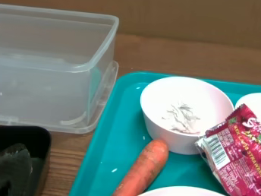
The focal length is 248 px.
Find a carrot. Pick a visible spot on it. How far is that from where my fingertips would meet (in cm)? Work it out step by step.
Where the fingertips would meet: at (146, 157), depth: about 9.5 cm
Carrot: at (144, 172), depth: about 25.0 cm
Forward = object depth - fingertip depth = 25.0 - 9.5 = 15.5 cm
Right of the fingertips: about -0.3 cm
Down from the fingertips: about 7.0 cm
Total distance = sqrt(forward^2 + right^2 + down^2) = sqrt(15.5^2 + (-0.3)^2 + 7.0^2) = 17.0 cm
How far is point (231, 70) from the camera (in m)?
0.494
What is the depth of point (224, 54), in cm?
55.8
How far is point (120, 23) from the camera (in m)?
0.602
